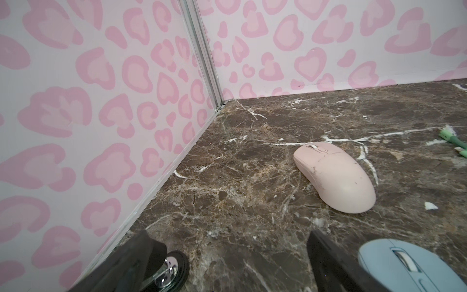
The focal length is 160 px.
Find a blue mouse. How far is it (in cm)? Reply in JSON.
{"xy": [409, 268], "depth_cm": 12.5}
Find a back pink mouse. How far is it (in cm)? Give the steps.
Position in the image: (336, 177)
Opposite edges: (317, 191), (356, 161)
Span in pixels = √((356 − 317)² + (191 − 161)²) = 49 px
Actual span ≈ 5.7 cm
Distance from the camera = focal length × actual span ÷ span in pixels = 160 × 5.7 ÷ 49 = 18.6 cm
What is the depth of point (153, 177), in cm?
39.1
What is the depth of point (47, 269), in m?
0.24
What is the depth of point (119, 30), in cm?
31.1
